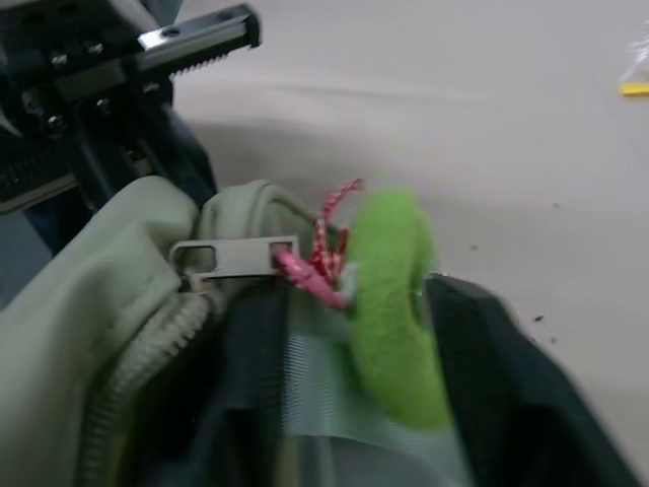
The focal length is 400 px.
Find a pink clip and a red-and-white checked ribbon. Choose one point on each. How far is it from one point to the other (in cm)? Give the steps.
Pink clip: at (300, 271), depth ≈ 8.6 cm
Red-and-white checked ribbon: at (328, 261), depth ≈ 10.0 cm
Difference across the image ≈ 0.6 cm
Depth difference = 10.0 − 8.6 = 1.4 cm
Total distance = √(difference across the image² + depth difference²) = √(0.6² + 1.4²) = 1.5 cm
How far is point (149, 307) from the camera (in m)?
0.072
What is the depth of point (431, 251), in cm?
9.3
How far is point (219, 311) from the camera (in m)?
0.080
